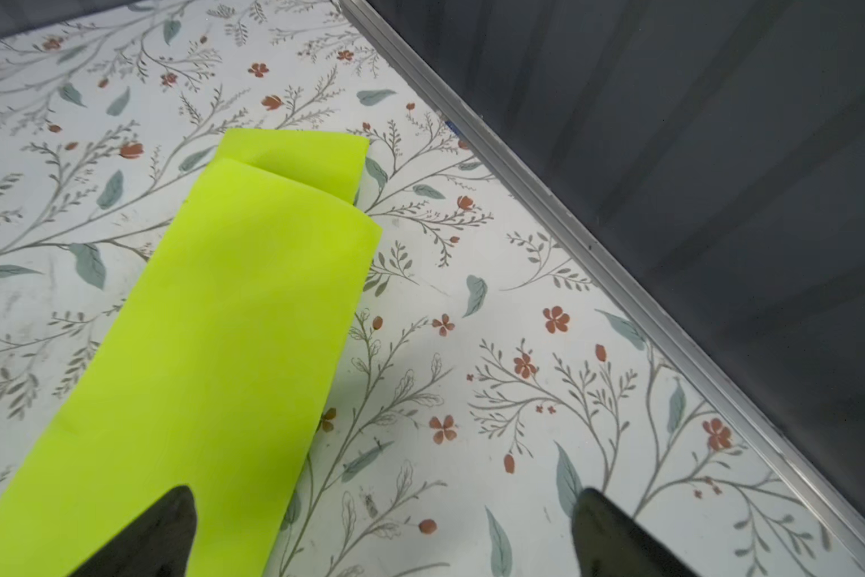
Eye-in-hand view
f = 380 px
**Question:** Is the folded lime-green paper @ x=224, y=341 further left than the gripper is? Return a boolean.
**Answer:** True

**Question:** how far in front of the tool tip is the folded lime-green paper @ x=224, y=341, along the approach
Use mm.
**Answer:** Around 100 millimeters

